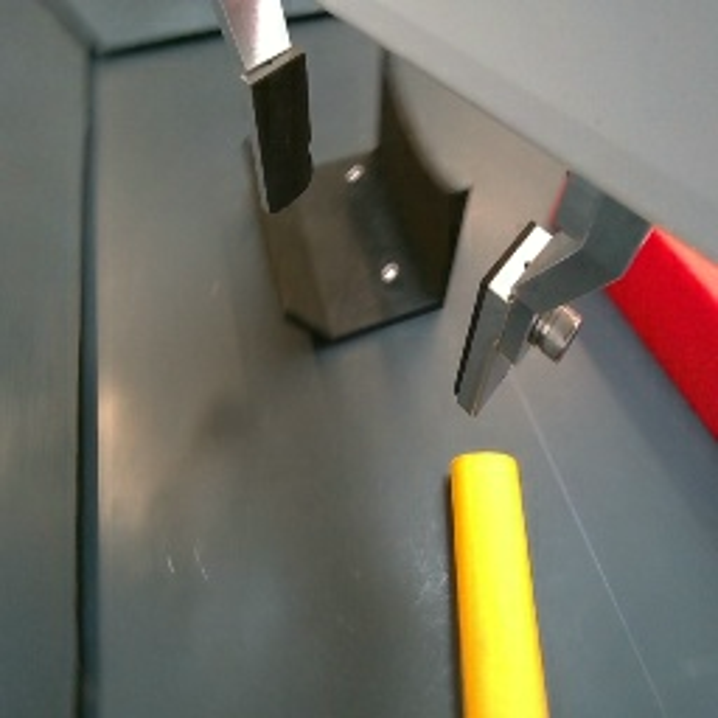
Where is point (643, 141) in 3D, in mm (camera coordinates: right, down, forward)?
(39, -22, 57)

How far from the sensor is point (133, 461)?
24.2 centimetres

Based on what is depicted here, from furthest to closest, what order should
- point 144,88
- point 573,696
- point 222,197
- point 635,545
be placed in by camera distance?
1. point 144,88
2. point 222,197
3. point 635,545
4. point 573,696

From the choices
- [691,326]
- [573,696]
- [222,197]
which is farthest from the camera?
[222,197]

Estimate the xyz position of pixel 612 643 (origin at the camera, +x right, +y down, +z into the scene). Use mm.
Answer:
(125, 102, 206)

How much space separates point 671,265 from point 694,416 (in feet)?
0.23

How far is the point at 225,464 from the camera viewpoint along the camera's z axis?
242 mm

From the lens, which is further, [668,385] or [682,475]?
[668,385]

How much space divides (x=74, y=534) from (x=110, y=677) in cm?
5.5

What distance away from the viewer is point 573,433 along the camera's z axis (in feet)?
0.82

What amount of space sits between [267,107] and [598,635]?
0.23 m

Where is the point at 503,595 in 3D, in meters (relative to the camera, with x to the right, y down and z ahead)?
(0.067, 0.079, 0.192)

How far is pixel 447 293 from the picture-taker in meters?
0.29

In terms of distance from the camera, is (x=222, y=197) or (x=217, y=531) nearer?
(x=217, y=531)

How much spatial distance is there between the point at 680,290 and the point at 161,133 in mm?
378

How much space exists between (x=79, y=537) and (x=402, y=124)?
257 millimetres

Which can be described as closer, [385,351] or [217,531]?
[217,531]

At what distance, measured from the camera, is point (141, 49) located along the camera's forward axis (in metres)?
0.41

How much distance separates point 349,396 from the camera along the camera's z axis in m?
0.26

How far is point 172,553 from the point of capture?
8.74 inches

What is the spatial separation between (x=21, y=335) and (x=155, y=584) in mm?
129

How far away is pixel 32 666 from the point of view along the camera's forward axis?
0.18 m

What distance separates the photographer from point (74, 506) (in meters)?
0.22
